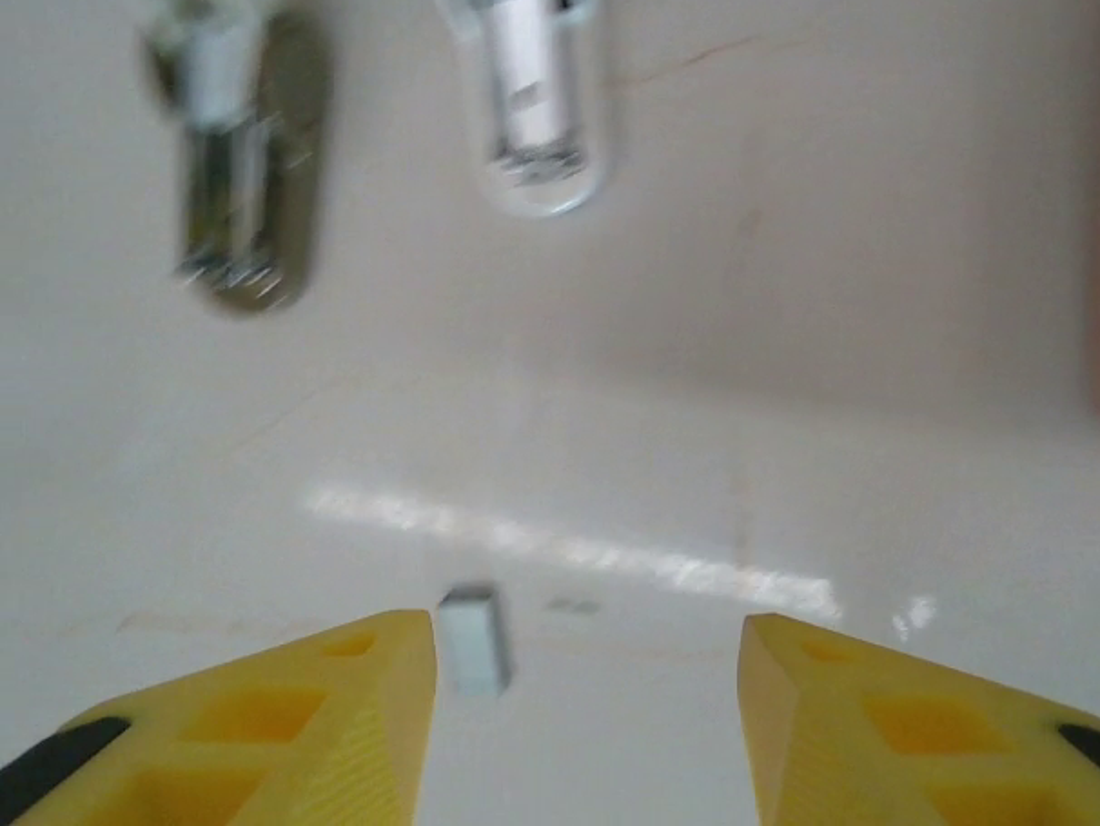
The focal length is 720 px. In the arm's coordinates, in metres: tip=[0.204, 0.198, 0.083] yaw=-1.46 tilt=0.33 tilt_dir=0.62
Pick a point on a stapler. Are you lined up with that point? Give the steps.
Stapler: pixel (236, 155)
Going straight down, the gripper lands at: (637, 480)
Gap right in the image ~ -0.083 m
Gap up in the image ~ 0.072 m
Image right, in the arm's axes = (cos(yaw), sin(yaw)) = (cos(-1.46), sin(-1.46)) = (0.111, -0.994)
Image up, in the arm's axes = (-sin(yaw), cos(yaw)) = (0.994, 0.111)
Move = gap right * image right + gap up * image up = -0.083 * (0.111, -0.994) + 0.072 * (0.994, 0.111) = (0.062, 0.090) m
Goal = tip + move = (0.204, 0.198) + (0.062, 0.090) = (0.266, 0.288) m
Distance to move = sqrt(0.062**2 + 0.090**2) = 0.109 m
Lined up (within 0.02 m)? 0.109 >= 0.02, so no
